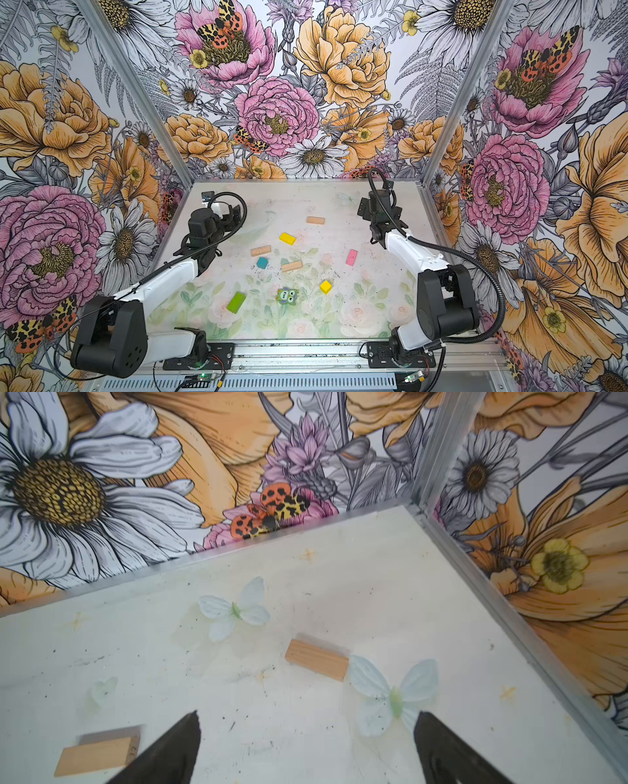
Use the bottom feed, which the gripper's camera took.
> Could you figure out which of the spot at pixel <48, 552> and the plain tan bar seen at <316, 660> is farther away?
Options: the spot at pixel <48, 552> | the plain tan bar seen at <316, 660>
the spot at pixel <48, 552>
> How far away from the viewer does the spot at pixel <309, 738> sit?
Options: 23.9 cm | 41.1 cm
23.9 cm
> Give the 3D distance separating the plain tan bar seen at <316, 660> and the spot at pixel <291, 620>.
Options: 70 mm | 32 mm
70 mm
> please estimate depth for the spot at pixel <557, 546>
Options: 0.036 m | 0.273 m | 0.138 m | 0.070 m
0.273 m
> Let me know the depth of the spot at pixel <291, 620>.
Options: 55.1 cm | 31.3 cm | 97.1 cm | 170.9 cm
31.3 cm
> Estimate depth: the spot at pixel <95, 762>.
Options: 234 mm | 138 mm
234 mm
